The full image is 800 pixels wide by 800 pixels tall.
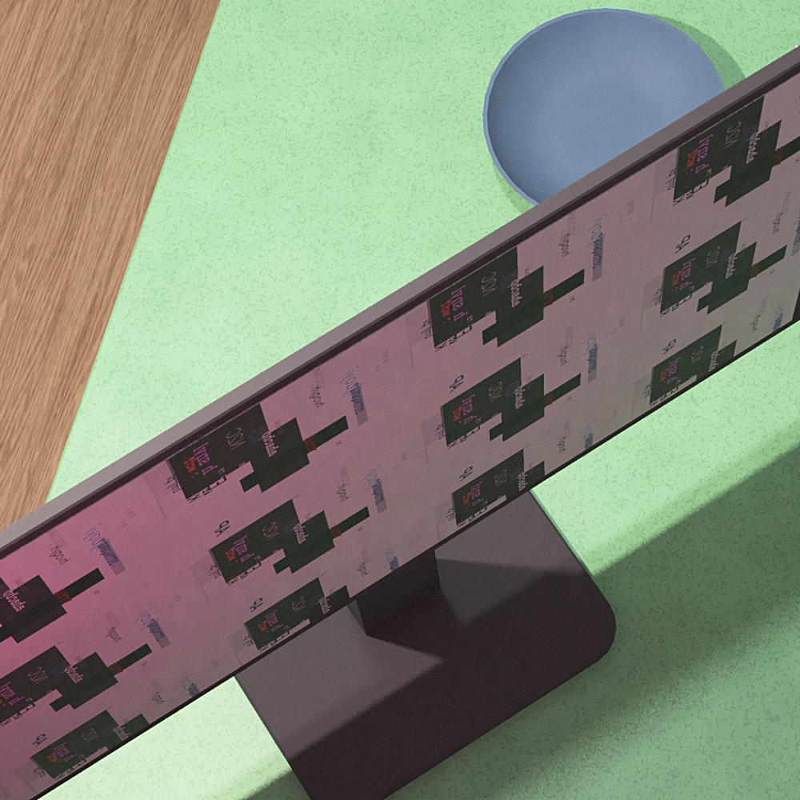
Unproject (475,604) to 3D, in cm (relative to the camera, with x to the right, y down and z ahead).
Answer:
(4.7, 12.7, 139.3)

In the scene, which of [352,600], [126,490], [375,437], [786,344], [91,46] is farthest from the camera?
[91,46]

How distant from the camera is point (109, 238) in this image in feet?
7.277

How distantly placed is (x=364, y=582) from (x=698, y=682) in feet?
0.804

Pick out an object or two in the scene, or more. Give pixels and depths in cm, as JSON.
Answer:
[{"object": "bowl", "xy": [589, 95], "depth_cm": 152.3}]

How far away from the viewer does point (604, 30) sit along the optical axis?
4.987 ft

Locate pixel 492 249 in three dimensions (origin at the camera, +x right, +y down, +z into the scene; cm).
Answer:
(4.0, -6.5, 97.1)

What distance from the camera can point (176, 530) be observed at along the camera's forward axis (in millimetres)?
1029

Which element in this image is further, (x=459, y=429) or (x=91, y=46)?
(x=91, y=46)

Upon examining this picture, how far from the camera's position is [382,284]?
1.487m

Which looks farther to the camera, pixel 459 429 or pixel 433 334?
pixel 459 429

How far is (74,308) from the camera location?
2.193 meters

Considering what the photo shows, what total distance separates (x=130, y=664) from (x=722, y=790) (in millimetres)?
403

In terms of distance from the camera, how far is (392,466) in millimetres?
1125

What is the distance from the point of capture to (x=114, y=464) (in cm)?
94.5

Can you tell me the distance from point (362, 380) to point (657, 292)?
0.202 m

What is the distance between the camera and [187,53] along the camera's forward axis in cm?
228.8

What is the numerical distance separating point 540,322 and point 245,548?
0.601ft
